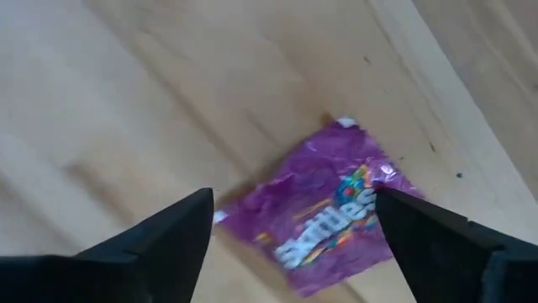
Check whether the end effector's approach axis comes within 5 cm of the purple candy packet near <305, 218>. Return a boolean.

True

